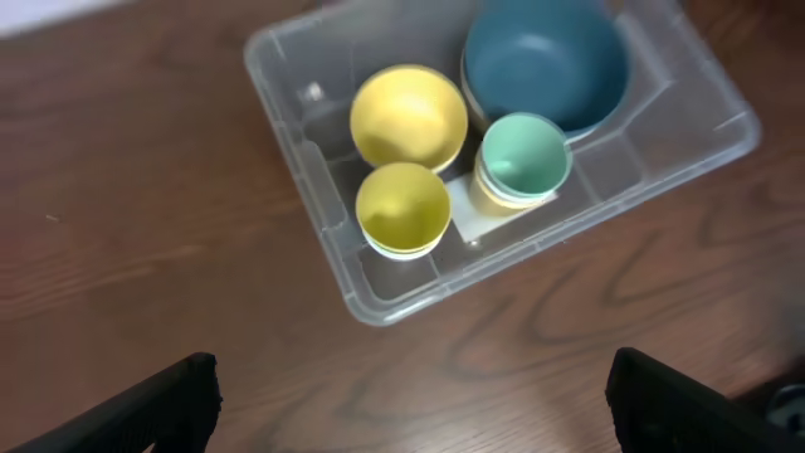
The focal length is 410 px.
is the teal cup on the gripper's right side
Yes.

How much do the fingers need to go left or right to get in line with the yellow bowl located at (409, 108)?
4 millimetres right.

What's the range from the camera to the teal cup?
411 millimetres.

